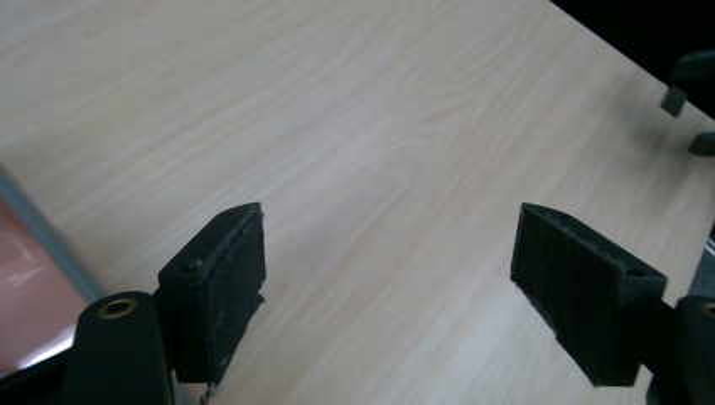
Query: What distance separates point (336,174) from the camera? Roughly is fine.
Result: Depth: 0.28m.
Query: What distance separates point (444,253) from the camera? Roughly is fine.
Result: Depth: 0.27m.
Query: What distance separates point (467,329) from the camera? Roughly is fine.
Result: Depth: 0.25m.
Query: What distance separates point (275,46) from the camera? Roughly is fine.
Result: Depth: 0.32m.
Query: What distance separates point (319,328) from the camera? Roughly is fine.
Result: Depth: 0.23m.
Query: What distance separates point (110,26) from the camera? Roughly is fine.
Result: Depth: 0.30m.
